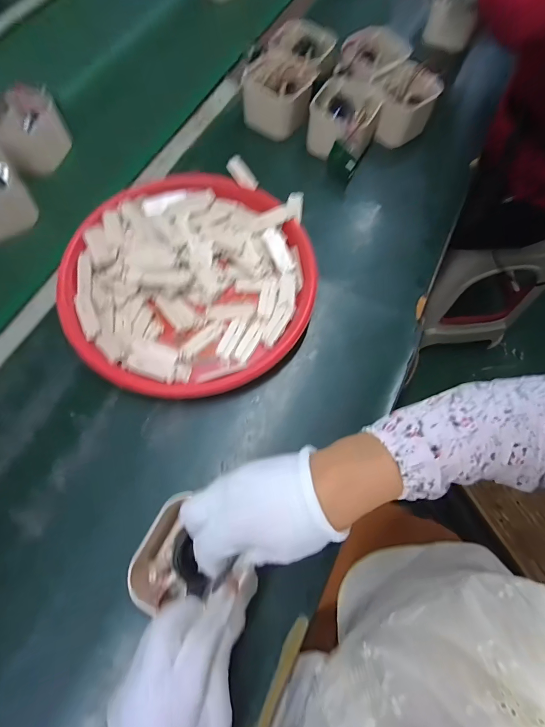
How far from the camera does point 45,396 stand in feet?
1.259

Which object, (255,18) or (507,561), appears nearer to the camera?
(507,561)

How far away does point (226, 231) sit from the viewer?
446 mm

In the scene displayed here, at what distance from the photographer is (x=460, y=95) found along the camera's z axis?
59.1cm

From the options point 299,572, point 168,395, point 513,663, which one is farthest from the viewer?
point 168,395

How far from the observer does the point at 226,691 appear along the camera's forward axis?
0.255 meters

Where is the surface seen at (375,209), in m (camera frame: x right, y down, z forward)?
(0.151, -0.226, 0.514)

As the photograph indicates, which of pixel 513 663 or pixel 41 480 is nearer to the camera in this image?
pixel 513 663

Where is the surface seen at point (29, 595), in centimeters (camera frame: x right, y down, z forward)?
(-22.1, 21.1, 31.9)

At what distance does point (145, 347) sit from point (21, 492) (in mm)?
184

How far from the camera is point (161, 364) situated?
1.280ft

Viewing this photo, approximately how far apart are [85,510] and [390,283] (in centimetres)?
43.7

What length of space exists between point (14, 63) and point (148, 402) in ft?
2.423

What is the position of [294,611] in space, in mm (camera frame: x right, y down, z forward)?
(20, 230, 324)

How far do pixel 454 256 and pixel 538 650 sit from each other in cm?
80.3

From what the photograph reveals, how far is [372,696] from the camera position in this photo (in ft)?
0.731

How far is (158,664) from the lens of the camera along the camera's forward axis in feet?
0.770

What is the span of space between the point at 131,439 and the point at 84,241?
9.60 inches

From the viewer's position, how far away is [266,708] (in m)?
0.294

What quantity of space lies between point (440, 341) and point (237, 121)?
858 millimetres

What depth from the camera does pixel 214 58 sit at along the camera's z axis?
0.809 metres

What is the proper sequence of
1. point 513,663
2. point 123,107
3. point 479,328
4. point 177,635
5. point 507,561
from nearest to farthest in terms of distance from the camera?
point 513,663, point 177,635, point 507,561, point 123,107, point 479,328

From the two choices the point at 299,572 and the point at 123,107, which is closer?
the point at 299,572
